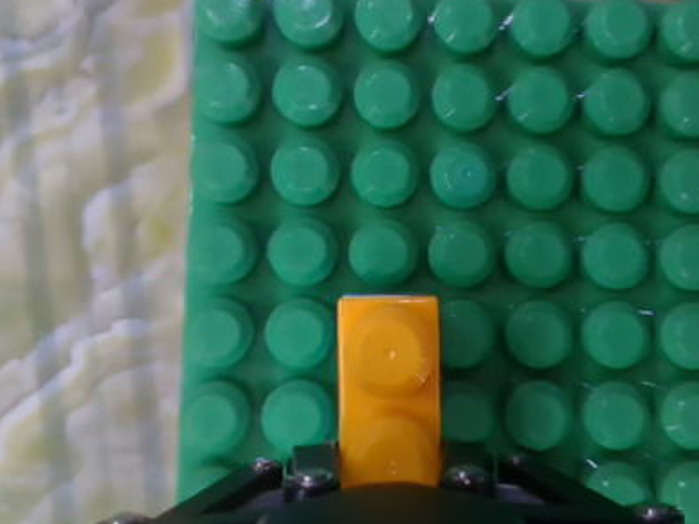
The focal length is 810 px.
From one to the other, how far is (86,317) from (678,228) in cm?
25.7

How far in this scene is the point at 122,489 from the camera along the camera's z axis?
14.62 inches

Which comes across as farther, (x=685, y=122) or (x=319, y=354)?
(x=685, y=122)

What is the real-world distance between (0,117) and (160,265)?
9.7 centimetres

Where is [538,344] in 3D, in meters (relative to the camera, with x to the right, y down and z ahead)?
(0.054, 0.023, 0.227)

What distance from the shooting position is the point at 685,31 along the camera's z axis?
242 mm

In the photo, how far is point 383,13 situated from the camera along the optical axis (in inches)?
9.33

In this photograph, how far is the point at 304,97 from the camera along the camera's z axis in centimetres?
23.5

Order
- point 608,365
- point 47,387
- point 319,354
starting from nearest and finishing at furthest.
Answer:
point 319,354
point 608,365
point 47,387

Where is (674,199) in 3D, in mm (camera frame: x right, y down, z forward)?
(98, -19, 238)

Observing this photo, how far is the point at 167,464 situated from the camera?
1.221 feet

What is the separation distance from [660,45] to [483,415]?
0.432 ft

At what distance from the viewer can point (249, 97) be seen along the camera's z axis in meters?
0.234

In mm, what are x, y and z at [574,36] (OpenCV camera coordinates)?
(70, -71, 247)

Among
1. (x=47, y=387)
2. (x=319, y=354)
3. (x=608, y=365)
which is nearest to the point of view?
(x=319, y=354)

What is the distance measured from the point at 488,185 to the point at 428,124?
0.085 feet

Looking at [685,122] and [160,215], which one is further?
[160,215]

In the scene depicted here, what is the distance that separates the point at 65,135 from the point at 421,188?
0.675 feet

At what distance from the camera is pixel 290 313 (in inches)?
7.78

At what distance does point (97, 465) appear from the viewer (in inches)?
14.63

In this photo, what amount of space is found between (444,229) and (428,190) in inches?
0.52

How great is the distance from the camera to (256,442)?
19.8 cm

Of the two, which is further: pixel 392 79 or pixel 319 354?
pixel 392 79
